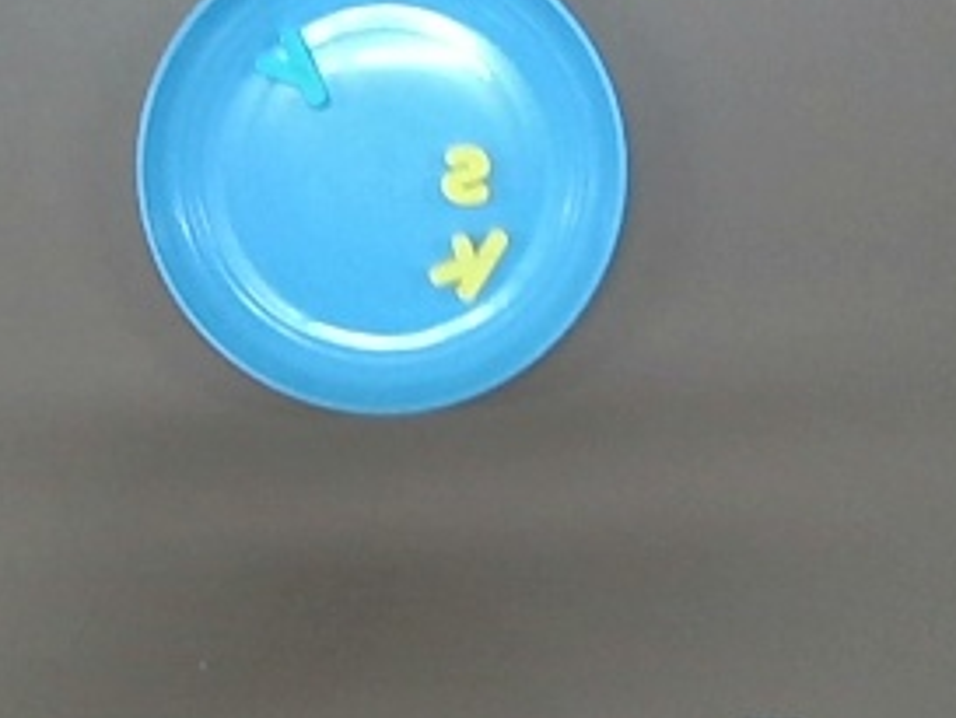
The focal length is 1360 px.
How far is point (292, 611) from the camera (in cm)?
58.9
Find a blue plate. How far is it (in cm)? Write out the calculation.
Location: (316, 260)
Endpoints: (138, 169), (628, 169)
Size in pixels = 628 - 138 = 490 px
True size ≈ 19.8 cm
Distance from the camera = focal length · true size / size in pixels = 1360 · 19.8 / 490 = 55.0 cm
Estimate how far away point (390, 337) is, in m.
0.57
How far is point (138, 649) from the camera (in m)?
0.59
